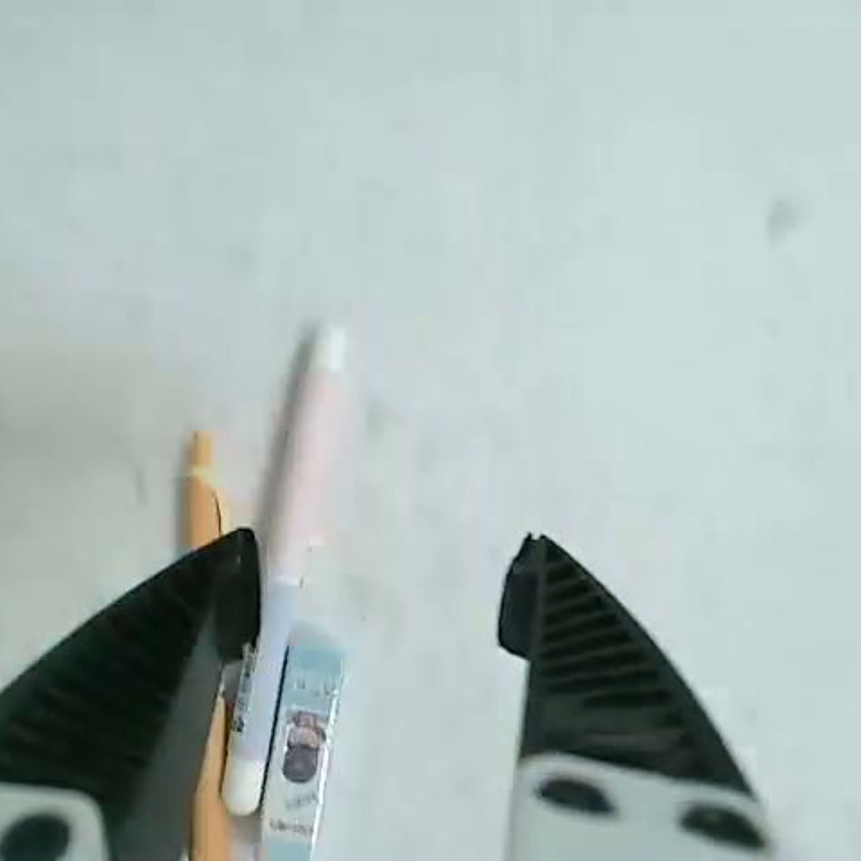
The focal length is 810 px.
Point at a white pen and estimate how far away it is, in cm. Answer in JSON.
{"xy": [320, 411], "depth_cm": 25.0}
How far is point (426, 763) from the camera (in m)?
0.235
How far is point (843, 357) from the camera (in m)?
0.264
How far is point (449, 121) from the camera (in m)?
0.272
